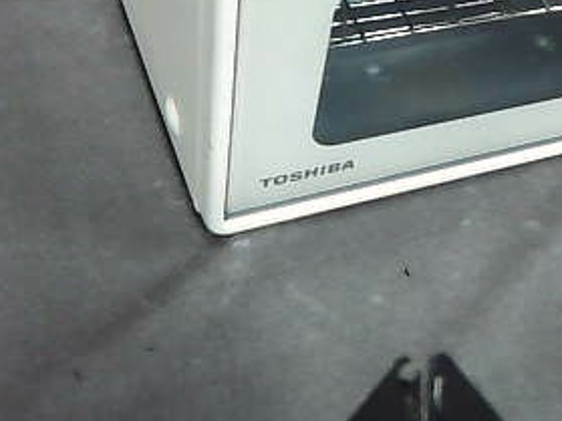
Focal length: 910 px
> Which is at a greater distance from the camera, pixel x=17, y=37 or pixel x=81, y=359?
pixel x=17, y=37
> Is the gap between the camera and pixel x=150, y=327 smaller than 30 cm? Reply YES or NO.
NO
> Let me know the depth of pixel x=228, y=254. Answer in cm. Round it. Just the number.
42
